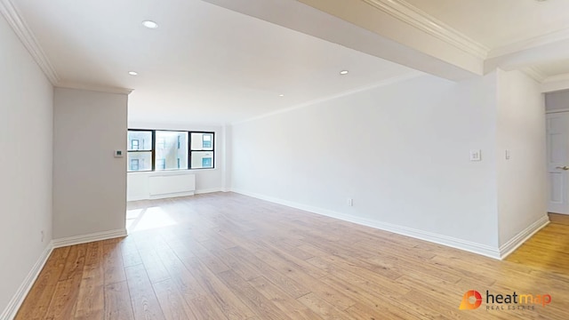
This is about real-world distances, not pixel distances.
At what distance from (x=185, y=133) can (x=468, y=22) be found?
734 centimetres

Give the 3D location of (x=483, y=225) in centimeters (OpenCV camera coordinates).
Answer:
(228, 75, 293)

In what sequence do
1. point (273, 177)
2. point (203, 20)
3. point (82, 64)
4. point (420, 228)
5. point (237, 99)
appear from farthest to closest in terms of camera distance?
point (273, 177) → point (237, 99) → point (420, 228) → point (82, 64) → point (203, 20)

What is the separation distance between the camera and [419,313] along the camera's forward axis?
1.88m

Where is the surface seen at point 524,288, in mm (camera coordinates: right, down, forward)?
(2064, 1107, 2199)

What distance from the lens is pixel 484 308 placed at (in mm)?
1964

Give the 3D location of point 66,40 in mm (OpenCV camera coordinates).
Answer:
(-1989, -1089, 2326)

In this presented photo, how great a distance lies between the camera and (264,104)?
5336mm

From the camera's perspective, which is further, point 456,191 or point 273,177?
point 273,177

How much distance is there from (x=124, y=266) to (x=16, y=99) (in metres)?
1.83

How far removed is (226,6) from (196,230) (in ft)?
11.2

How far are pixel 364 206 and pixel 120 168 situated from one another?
3.86 meters

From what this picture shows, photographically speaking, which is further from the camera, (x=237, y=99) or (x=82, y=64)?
(x=237, y=99)

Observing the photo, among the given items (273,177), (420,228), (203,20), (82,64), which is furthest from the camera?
(273,177)

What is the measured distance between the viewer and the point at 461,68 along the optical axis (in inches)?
103

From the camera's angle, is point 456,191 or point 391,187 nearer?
point 456,191

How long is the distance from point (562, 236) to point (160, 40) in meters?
5.51

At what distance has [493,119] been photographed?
2.86 metres

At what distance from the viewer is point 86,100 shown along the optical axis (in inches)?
143

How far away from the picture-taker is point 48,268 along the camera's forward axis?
269 cm

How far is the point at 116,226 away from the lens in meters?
3.80

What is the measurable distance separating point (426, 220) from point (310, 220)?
186 cm

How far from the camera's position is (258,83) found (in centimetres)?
374
